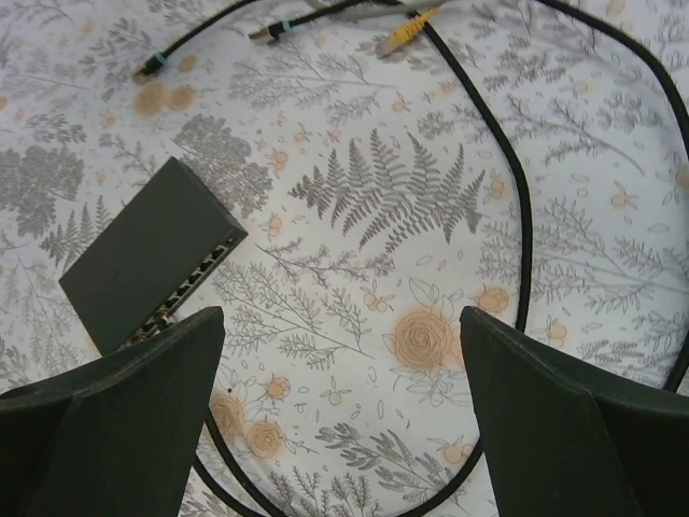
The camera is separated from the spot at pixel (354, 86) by 14.3 inches.
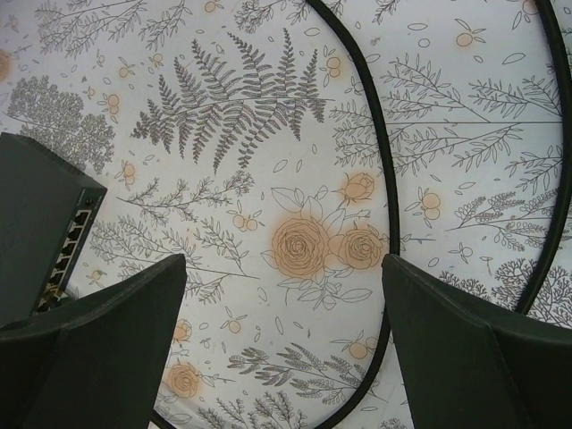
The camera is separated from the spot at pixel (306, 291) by 9.4 inches.
